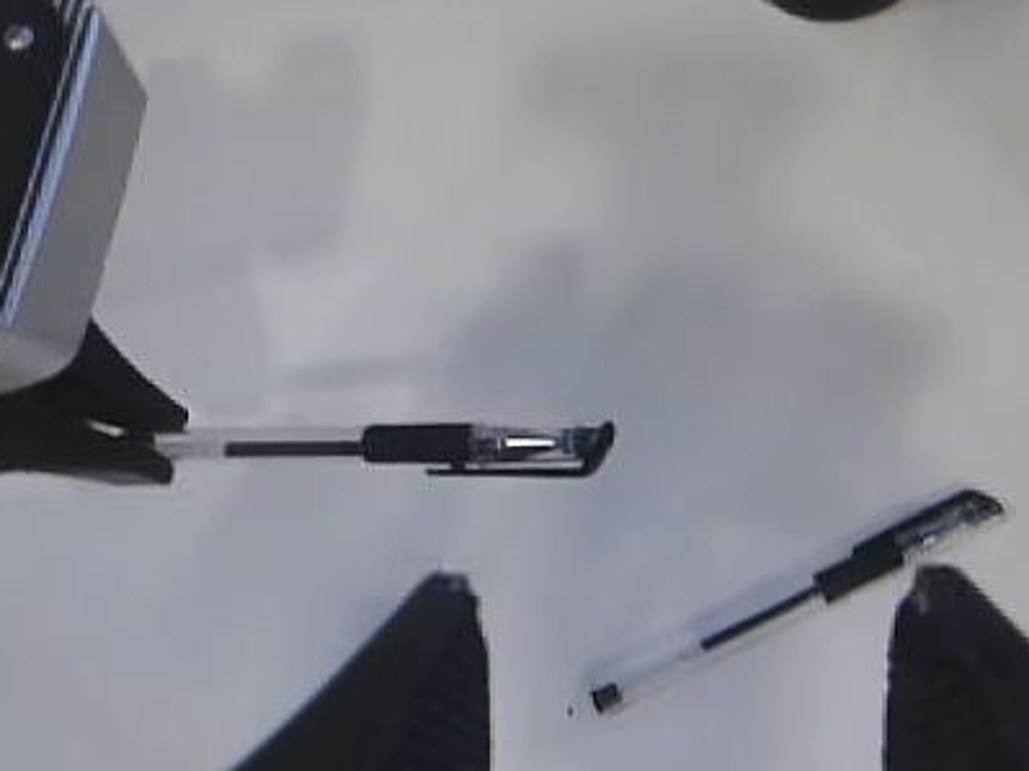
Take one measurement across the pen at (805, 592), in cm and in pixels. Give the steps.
Real size ≈ 15.0 cm
Opposite edges: (592, 699), (993, 499)
Size in the image = √((993 - 592)² + (699 - 499)²) = 448 px
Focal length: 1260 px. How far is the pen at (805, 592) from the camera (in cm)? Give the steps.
Distance = focal length × real size / size in the image = 1260 × 15.0 / 448 = 42.2 cm
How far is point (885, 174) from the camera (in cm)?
47.9
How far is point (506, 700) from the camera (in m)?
0.417
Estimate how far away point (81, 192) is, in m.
0.237
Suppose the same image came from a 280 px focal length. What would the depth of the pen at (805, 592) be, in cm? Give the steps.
Distance = focal length × real size / size in the image = 280 × 15.0 / 448 = 9.4 cm
